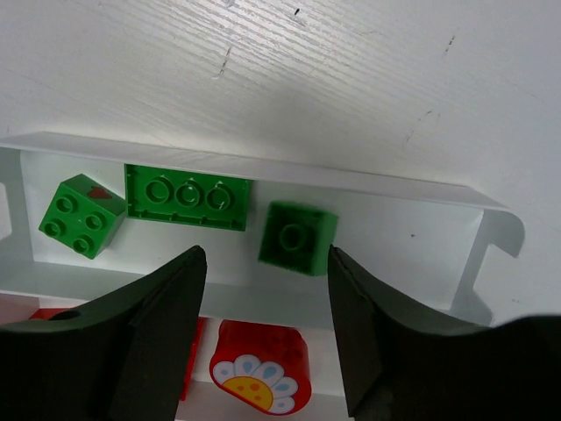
Q: In a horizontally flipped copy of this image, which side of the green studded plastic brick at <299, 236> would the green lego at <162, 195> be on, left or right?
A: right
Q: Is the green lego at <162, 195> the wrong answer to 'which is more to the left in this image, the green lego at <162, 195> or the green studded plastic brick at <299, 236>?'
A: no
